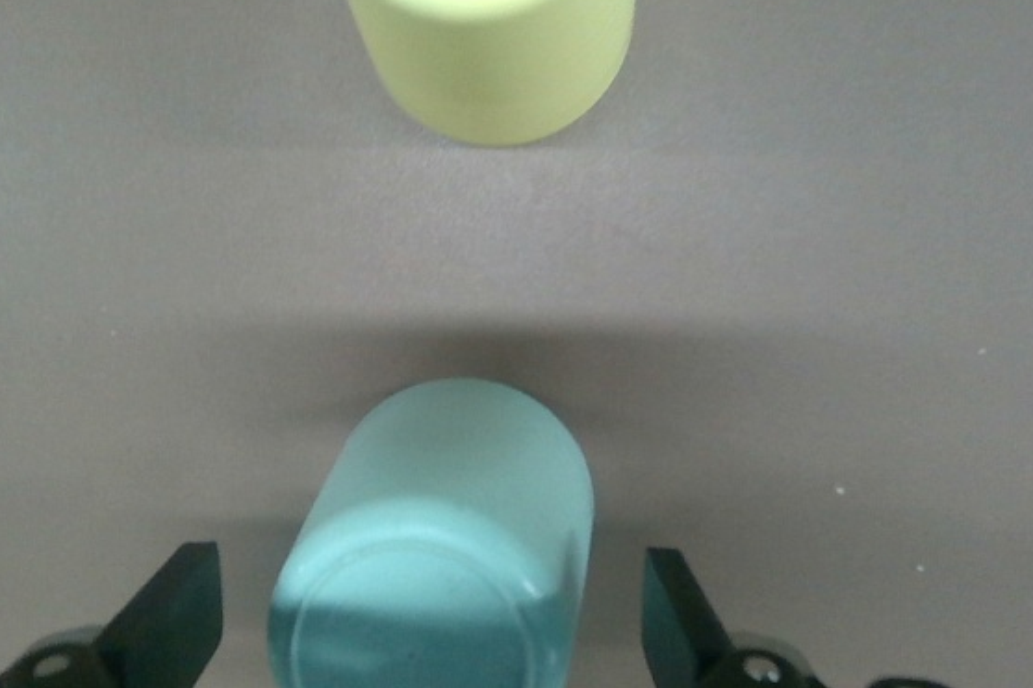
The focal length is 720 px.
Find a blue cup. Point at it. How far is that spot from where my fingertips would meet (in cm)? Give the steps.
Where the fingertips would meet: pixel (439, 566), depth ≈ 16.4 cm
Blue cup: pixel (427, 598), depth ≈ 12.4 cm
Forward = object depth - fingertip depth = 12.4 - 16.4 = -4.0 cm
Right of the fingertips ≈ 0.1 cm
Down from the fingertips ≈ -0.9 cm
Straight-line distance = sqrt(forward^2 + right^2 + down^2) = sqrt((-4.0)^2 + 0.1^2 + (-0.9)^2) = 4.1 cm
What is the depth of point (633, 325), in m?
0.202
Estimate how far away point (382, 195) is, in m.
0.205
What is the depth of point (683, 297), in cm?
20.1
